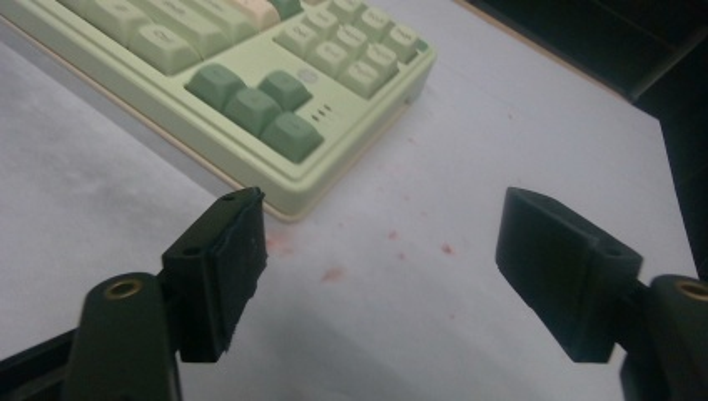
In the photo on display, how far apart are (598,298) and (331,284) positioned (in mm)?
90

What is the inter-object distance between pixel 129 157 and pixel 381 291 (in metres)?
0.113

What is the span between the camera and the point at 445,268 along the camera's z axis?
0.164 metres

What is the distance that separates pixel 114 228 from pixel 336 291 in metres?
0.081

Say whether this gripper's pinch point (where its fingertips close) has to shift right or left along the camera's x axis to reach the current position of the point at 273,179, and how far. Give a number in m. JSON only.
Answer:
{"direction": "left", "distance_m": 0.039}

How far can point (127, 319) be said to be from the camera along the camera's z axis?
5.7 centimetres

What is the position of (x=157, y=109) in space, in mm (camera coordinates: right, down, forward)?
(-78, -36, 144)

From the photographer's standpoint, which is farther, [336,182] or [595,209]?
[595,209]

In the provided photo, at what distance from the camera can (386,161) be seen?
7.65 inches

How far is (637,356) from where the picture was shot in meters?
0.064

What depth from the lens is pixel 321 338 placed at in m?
0.125

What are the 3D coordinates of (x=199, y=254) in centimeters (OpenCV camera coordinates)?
(-2.8, 1.0, 6.6)

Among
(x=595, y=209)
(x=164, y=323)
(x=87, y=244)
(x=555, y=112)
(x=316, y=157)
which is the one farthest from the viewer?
(x=555, y=112)

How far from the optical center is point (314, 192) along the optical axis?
0.148m

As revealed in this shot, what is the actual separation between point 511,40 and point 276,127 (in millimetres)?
348

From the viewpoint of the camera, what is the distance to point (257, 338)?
118mm

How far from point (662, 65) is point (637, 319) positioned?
1.733 meters

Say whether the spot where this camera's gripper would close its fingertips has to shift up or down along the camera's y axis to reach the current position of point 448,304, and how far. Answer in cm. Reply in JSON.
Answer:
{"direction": "down", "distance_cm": 3.7}

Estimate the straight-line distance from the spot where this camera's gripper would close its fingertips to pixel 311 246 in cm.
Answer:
4.4

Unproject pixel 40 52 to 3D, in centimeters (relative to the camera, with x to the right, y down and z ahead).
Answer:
(-13.7, -6.5, 15.8)

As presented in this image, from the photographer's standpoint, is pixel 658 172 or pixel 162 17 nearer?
pixel 162 17

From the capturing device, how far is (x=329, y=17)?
194 millimetres

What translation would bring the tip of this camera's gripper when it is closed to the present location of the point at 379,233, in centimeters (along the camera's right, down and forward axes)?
(0.3, 0.8, 5.0)

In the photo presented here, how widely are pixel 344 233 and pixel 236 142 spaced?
0.188ft

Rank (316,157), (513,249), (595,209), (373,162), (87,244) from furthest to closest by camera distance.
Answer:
(595,209) → (373,162) → (316,157) → (87,244) → (513,249)

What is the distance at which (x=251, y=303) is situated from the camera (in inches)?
4.90

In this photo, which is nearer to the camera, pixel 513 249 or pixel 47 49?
pixel 513 249
